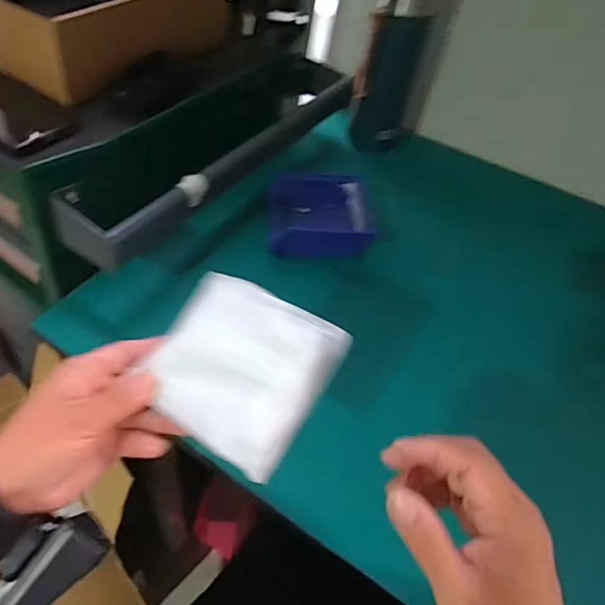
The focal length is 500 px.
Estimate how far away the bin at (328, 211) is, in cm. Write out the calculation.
Edge pixels: (268, 217), (372, 217)
Real size: about 12.0 cm
Apparent size = 372 - 268 = 104 px
Depth = focal length * real size / apparent size = 500 * 12.0 / 104 = 57.7 cm
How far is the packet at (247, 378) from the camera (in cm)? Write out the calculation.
Edge pixels: (295, 305), (206, 450)
Real size: about 10.2 cm
Apparent size = sqrt((295 - 206)^2 + (450 - 305)^2) = 170 px
Depth = focal length * real size / apparent size = 500 * 10.2 / 170 = 30.0 cm
